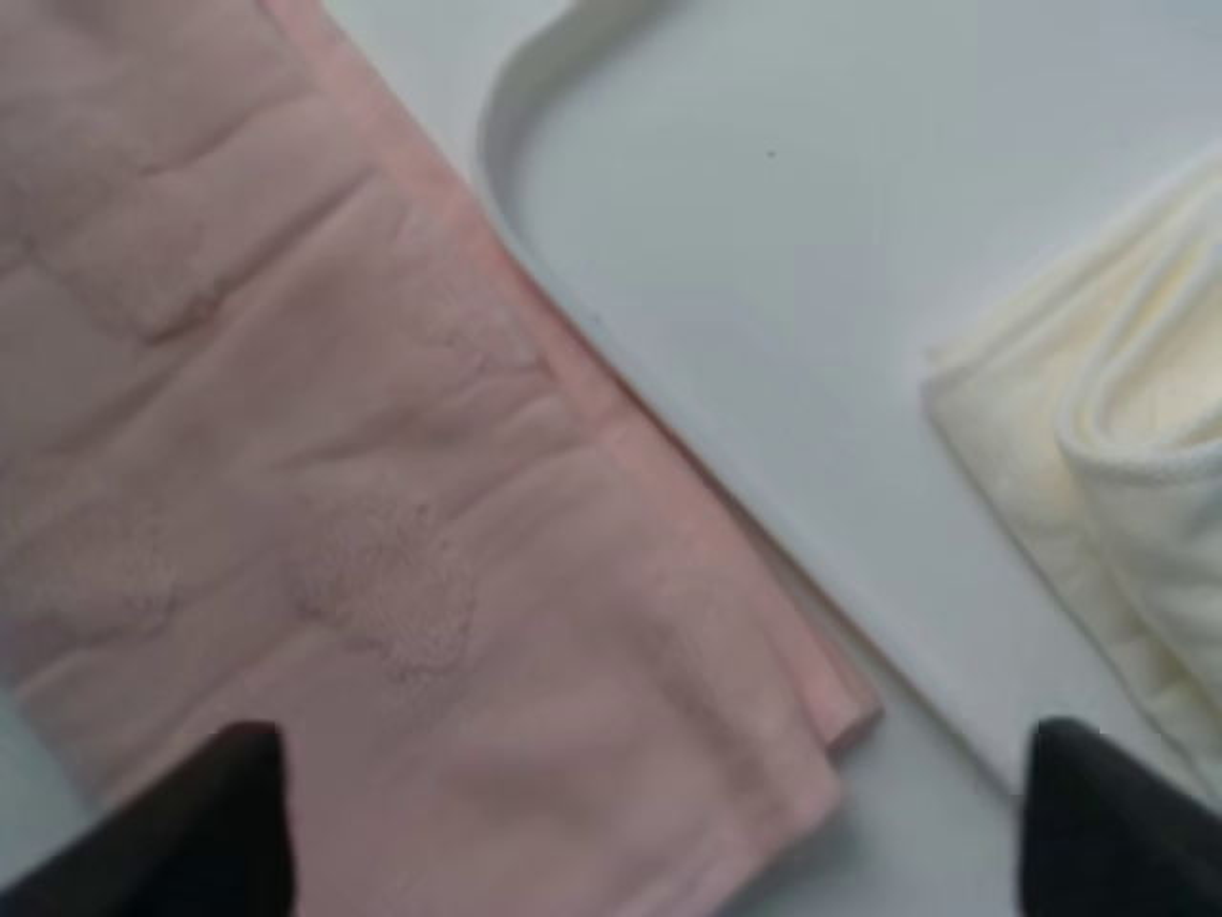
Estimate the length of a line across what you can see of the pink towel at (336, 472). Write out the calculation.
Real size ≈ 12.3 cm
Edges: (33, 717), (543, 306)
Size in the image = sqrt((543 - 33)^2 + (717 - 306)^2) = 655 px
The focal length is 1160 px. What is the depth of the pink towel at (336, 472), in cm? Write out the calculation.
Distance = focal length * real size / size in the image = 1160 * 12.3 / 655 = 21.8 cm
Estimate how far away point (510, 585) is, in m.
0.229
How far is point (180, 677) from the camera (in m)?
0.215
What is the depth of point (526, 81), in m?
0.249
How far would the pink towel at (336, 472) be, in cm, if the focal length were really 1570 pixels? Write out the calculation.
Distance = focal length * real size / size in the image = 1570 * 12.3 / 655 = 29.5 cm
